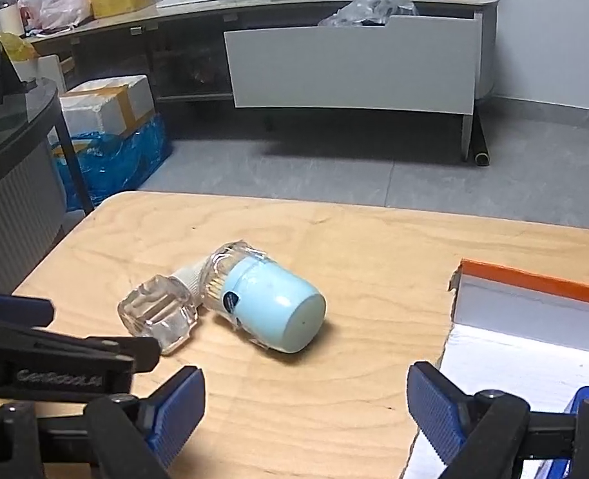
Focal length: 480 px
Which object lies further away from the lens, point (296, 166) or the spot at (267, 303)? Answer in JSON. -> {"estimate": "point (296, 166)"}
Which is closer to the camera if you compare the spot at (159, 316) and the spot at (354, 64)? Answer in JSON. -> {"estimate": "spot at (159, 316)"}
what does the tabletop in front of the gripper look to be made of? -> light wood or plywood
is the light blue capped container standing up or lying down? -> lying on its side
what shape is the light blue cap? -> It's a short cylinder with a flat round end.
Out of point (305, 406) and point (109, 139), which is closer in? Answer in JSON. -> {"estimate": "point (305, 406)"}
